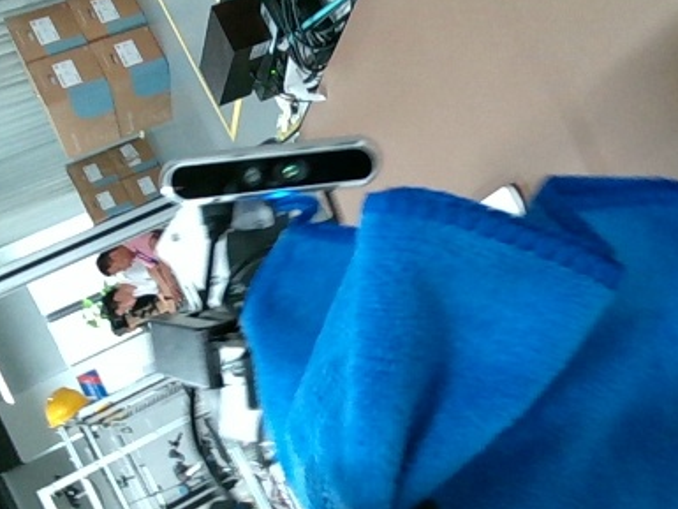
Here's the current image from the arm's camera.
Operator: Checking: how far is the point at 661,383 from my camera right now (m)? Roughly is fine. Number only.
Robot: 0.18
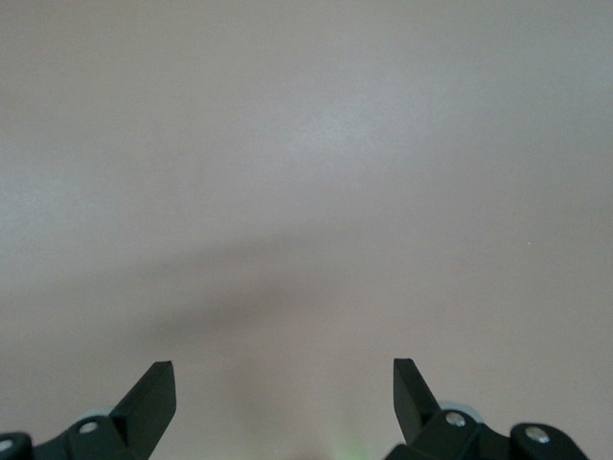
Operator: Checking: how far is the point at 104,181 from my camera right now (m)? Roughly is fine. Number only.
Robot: 0.62
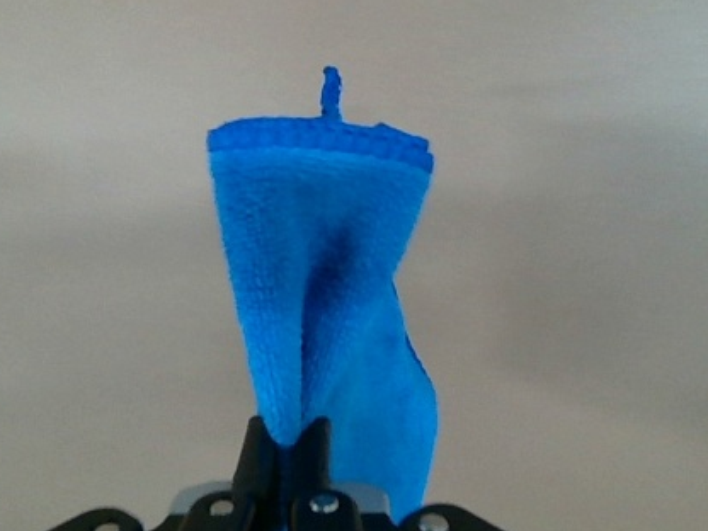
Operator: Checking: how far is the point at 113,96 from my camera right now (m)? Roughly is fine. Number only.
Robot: 0.42
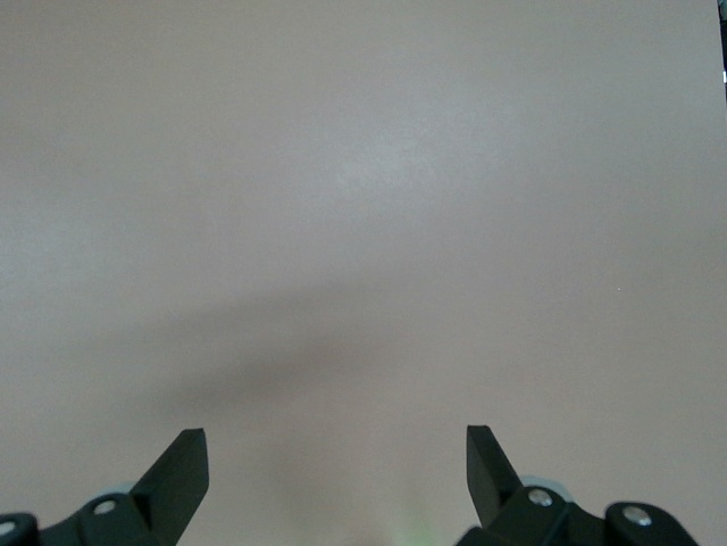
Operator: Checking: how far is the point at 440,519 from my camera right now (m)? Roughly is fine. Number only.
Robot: 0.69
